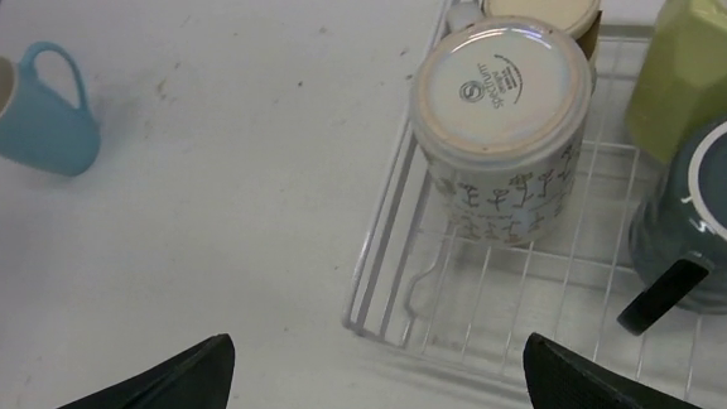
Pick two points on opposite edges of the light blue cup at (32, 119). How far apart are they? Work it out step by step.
Actual size ≈ 10.7 cm
Endpoints: (32, 46), (32, 165)
Apparent size = 165 - 46 = 119 px
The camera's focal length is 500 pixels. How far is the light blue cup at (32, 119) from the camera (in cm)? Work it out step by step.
Distance = focal length × actual size / apparent size = 500 × 10.7 / 119 = 45.0 cm
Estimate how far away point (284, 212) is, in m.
0.437
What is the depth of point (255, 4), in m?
0.507
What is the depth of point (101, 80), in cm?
54.3
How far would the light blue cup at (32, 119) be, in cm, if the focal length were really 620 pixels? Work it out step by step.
Distance = focal length × actual size / apparent size = 620 × 10.7 / 119 = 55.7 cm
